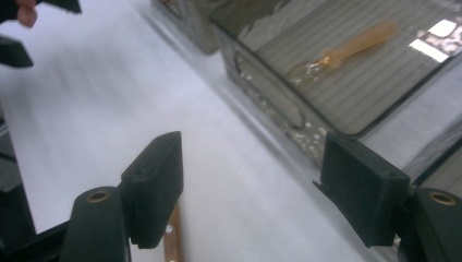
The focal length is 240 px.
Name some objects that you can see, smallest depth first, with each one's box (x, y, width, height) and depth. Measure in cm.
- brown wooden handle: [163, 203, 21, 59]; 19.1 cm
- clear plastic bin: [151, 0, 78, 53]; 23.3 cm
- clear plastic bin: [211, 0, 251, 164]; 26.5 cm

